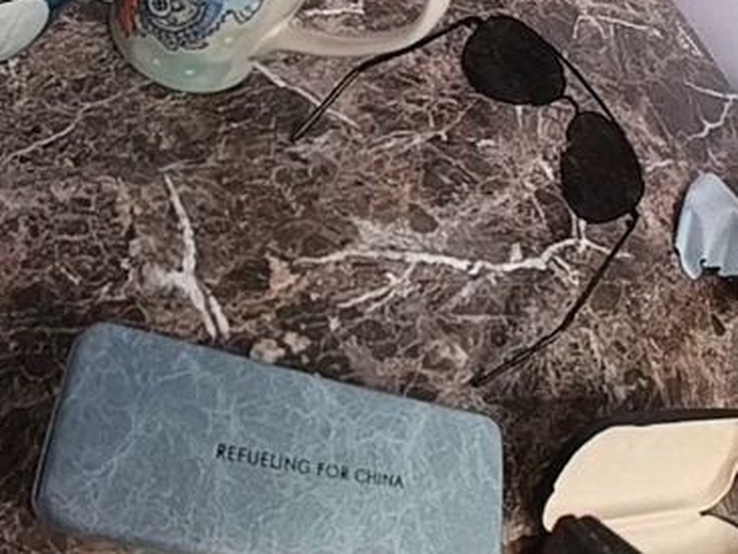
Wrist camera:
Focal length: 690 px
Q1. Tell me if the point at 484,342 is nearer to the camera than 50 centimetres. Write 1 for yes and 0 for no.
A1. 1

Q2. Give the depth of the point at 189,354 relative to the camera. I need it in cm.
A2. That's 21.2 centimetres.

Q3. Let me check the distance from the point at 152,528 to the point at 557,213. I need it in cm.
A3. Close to 29.0 centimetres.

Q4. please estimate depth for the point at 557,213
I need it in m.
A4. Estimated at 0.393 metres.

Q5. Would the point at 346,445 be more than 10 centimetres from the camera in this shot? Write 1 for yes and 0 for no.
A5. 1

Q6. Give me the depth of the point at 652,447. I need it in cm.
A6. Roughly 29.9 centimetres from the viewpoint.

